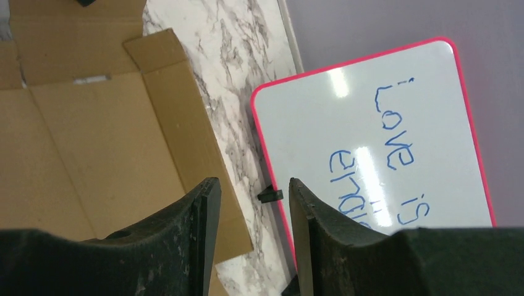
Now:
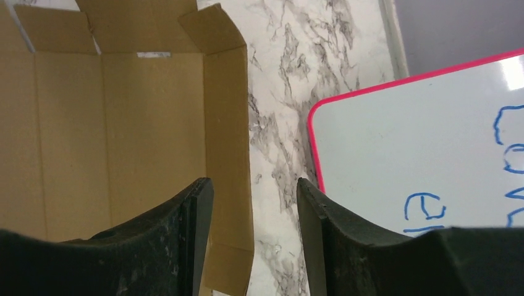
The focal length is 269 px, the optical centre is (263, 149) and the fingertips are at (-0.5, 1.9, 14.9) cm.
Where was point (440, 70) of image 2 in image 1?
[334, 65]
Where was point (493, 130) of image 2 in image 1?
[375, 103]
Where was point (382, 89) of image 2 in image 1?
[300, 78]
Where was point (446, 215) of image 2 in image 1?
[355, 164]
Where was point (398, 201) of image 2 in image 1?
[324, 159]
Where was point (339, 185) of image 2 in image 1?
[281, 154]
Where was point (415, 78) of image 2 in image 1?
[319, 70]
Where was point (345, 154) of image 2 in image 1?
[283, 128]
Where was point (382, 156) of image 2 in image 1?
[310, 127]
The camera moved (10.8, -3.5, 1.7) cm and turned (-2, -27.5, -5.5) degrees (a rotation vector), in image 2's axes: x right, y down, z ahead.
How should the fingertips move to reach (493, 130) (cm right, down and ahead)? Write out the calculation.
Same point in image 1: (375, 103)
Lens distortion: small
Without the rotation = (375, 103) rotated by (2, 27.5, 5.5) degrees = (594, 94)
Disparity in x = 594 - 493 = 101 px
Pixels from centre = 594 - 263 = 331 px
Depth = (focal length * move right - pixels from centre * move ahead) / disparity = (269 * 10.8 - 331 * 1.7) / 101 = (2905.2 - 562.7) / 101 = 2342.5 / 101 = 23.2 cm
Right of the camera ~ 20.1 cm
Down from the camera ~ -1.7 cm
From the fingertips = (right, down, depth) - fingertips = (20.1, -1.7, 23.2) - (-0.5, 1.9, 14.9) = (20.6, -3.6, 8.3) cm
Would the fingertips close on that exact spot? no
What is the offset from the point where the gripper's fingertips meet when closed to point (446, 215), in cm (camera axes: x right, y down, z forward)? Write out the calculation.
Same point in image 1: (355, 164)
Lens distortion: small
Without the rotation = (355, 164) rotated by (2, 27.5, 5.5) degrees = (542, 178)
Disparity in x = 542 - 446 = 96 px
Pixels from centre = 542 - 263 = 279 px
Depth = (focal length * move right - pixels from centre * move ahead) / disparity = (269 * 10.8 - 279 * 1.7) / 96 = (2905.2 - 474.3) / 96 = 2430.9 / 96 = 25.3 cm
Right of the camera ~ 17.4 cm
Down from the camera ~ 6.3 cm
From the fingertips = (right, down, depth) - fingertips = (17.4, 6.3, 25.3) - (-0.5, 1.9, 14.9) = (17.9, 4.4, 10.4) cm
Would the fingertips close on that exact spot? no
